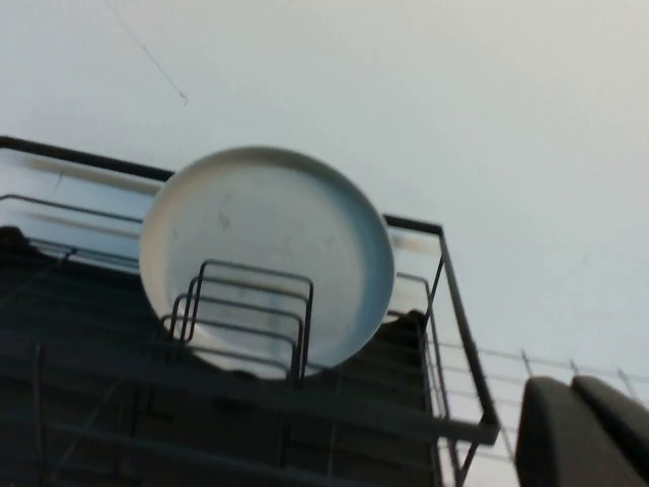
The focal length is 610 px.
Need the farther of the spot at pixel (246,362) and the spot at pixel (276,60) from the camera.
spot at pixel (276,60)
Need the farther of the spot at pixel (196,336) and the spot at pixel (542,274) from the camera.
spot at pixel (542,274)
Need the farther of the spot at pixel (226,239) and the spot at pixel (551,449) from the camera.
spot at pixel (226,239)
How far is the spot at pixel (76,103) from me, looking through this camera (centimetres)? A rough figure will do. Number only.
63
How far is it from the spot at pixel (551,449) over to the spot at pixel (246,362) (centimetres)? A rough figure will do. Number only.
39
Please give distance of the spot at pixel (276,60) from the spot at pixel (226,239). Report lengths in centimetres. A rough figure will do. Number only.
20
